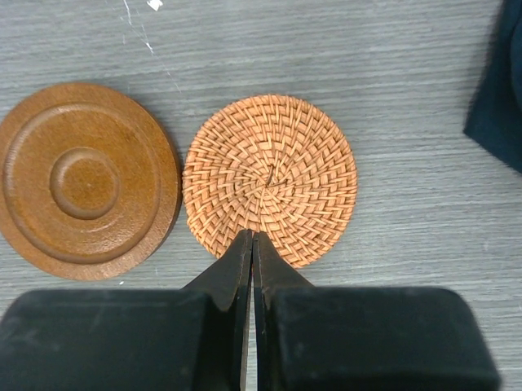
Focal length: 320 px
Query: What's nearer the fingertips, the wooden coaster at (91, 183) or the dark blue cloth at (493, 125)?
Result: the wooden coaster
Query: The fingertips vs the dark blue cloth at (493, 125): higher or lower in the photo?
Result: lower
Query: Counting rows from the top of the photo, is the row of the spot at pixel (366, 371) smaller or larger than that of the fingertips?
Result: larger
